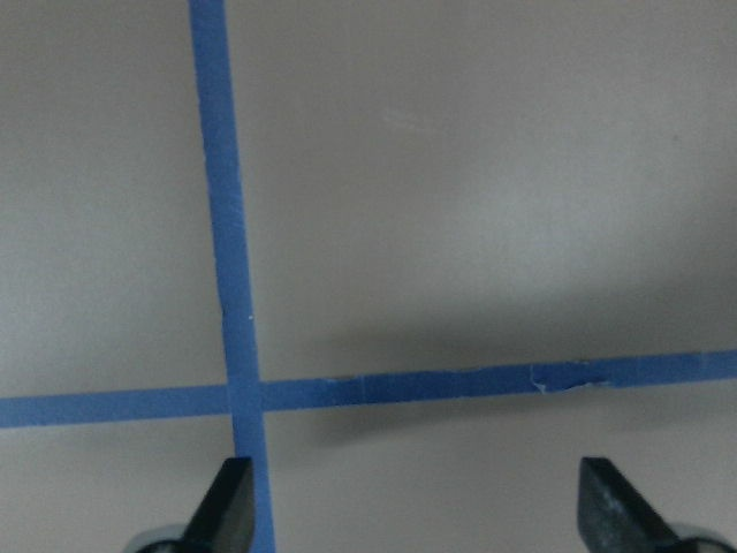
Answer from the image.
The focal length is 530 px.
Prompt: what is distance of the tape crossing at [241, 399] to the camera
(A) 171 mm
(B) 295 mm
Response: A

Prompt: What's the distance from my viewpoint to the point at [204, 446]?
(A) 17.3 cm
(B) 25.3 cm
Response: A

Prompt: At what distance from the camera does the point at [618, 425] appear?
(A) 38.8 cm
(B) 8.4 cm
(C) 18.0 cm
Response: C

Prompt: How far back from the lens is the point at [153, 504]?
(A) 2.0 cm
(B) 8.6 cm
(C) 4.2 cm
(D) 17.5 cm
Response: D

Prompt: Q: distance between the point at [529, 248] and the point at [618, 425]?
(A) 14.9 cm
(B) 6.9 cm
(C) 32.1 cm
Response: B

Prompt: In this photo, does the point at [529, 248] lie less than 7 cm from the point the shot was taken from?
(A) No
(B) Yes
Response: A

